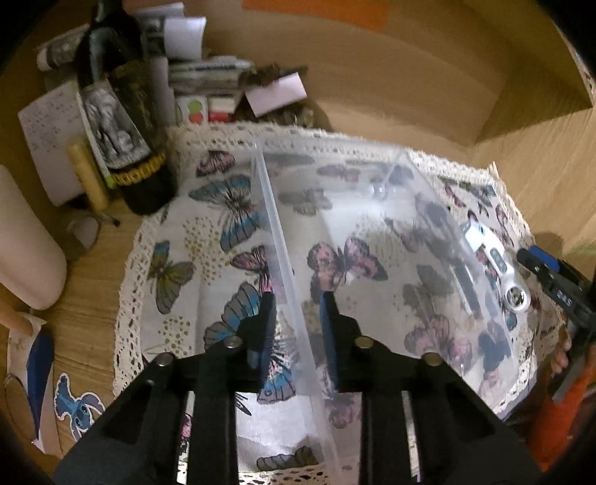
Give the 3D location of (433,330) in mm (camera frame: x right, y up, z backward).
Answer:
(131, -86, -180)

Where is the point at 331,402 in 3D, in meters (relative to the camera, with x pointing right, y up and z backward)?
(0.024, -0.118, -0.136)

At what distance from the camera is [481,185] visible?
1.153 feet

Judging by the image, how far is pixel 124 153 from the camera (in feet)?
0.479

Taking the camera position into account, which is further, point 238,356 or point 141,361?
point 141,361

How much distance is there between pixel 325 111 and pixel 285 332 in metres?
0.333

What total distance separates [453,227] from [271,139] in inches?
6.87

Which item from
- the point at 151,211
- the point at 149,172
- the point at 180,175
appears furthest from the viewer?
the point at 180,175

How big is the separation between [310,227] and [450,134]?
40.7 centimetres

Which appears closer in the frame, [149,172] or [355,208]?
[149,172]

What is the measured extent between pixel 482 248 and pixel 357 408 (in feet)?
0.952

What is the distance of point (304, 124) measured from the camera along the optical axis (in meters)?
0.277

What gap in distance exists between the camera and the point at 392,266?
0.707 ft

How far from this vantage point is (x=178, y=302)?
160mm

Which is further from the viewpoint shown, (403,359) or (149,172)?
(149,172)

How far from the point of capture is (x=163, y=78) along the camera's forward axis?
147 mm

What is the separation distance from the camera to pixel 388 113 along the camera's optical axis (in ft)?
1.115

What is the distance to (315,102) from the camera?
1.044ft

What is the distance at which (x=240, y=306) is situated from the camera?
0.169m

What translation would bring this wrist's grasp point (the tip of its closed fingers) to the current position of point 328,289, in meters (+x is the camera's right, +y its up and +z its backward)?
(0.026, -0.006, -0.059)

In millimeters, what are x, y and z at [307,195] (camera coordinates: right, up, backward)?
(10, 50, -251)

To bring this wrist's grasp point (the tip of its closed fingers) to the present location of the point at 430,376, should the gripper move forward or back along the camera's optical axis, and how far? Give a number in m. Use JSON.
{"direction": "back", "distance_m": 0.074}

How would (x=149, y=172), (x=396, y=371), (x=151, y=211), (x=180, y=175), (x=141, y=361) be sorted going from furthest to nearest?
(x=180, y=175) → (x=151, y=211) → (x=149, y=172) → (x=141, y=361) → (x=396, y=371)

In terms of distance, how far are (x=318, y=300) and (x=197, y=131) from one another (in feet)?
0.719

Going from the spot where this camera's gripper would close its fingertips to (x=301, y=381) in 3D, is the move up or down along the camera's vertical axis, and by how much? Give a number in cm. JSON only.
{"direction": "down", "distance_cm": 6.7}

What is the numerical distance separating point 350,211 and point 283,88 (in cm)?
17.0

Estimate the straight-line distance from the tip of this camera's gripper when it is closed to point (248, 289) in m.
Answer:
0.062
